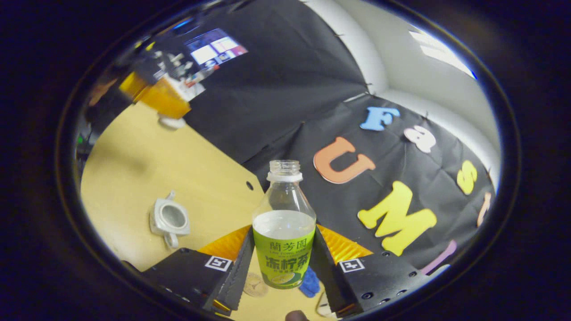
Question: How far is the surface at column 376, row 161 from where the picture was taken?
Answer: about 67.6 cm

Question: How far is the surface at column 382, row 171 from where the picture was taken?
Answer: about 62.6 cm

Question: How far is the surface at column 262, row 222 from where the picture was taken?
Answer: about 10.7 cm

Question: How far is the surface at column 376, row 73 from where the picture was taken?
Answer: about 142.2 cm

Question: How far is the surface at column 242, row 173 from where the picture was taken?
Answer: about 81.8 cm

